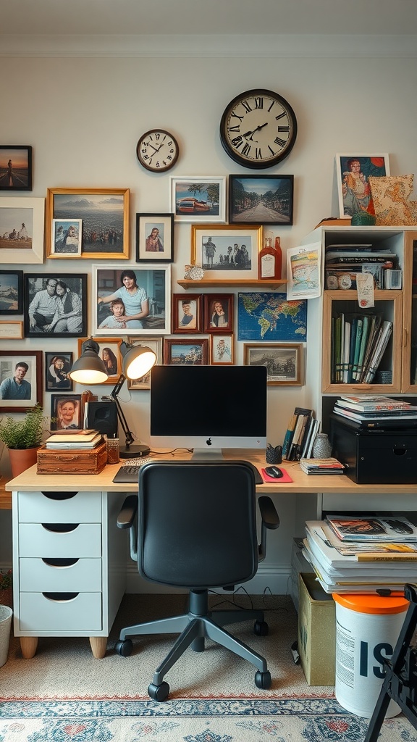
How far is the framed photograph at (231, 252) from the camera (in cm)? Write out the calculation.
Edges: (191, 247), (262, 247)
Actual size ~ 36.4 cm
Size in the image = 262 - 191 = 71 px
Focal length ~ 500 px
Distance = focal length * actual size / size in the image = 500 * 36.4 / 71 = 256.3 cm
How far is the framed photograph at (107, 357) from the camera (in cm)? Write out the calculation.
Edges: (103, 337), (103, 384)
Actual size ~ 24.5 cm
Size in the image = 384 - 337 = 47 px
Distance = focal length * actual size / size in the image = 500 * 24.5 / 47 = 260.6 cm
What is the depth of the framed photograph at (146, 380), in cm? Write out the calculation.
Edges: (146, 337), (145, 390)
Actual size ~ 27.4 cm
Size in the image = sqrt((146 - 145)**2 + (390 - 337)**2) = 53 px
Distance = focal length * actual size / size in the image = 500 * 27.4 / 53 = 258.5 cm
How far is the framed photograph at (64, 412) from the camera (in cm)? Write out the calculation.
Edges: (65, 394), (65, 429)
Actual size ~ 18.7 cm
Size in the image = 429 - 394 = 35 px
Distance = focal length * actual size / size in the image = 500 * 18.7 / 35 = 267.1 cm
